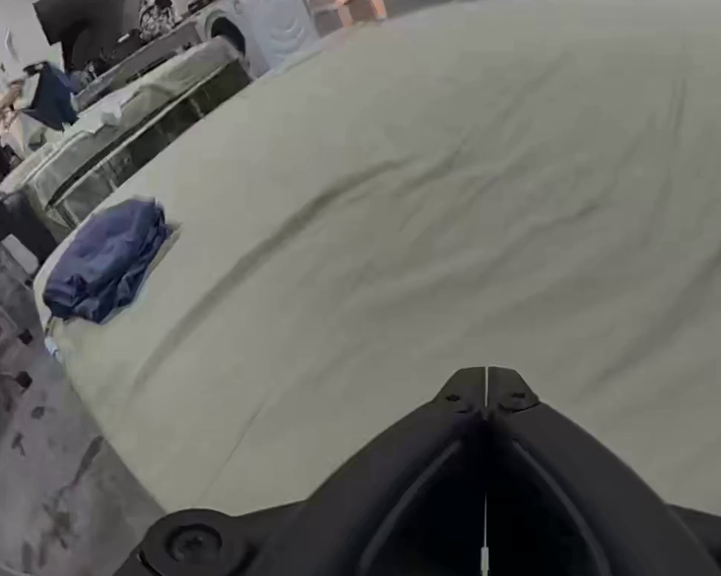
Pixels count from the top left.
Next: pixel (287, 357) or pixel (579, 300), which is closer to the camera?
pixel (579, 300)

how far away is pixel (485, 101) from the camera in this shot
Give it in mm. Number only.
482

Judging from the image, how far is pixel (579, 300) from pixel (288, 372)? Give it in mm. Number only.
214

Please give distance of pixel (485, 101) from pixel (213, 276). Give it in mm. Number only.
389

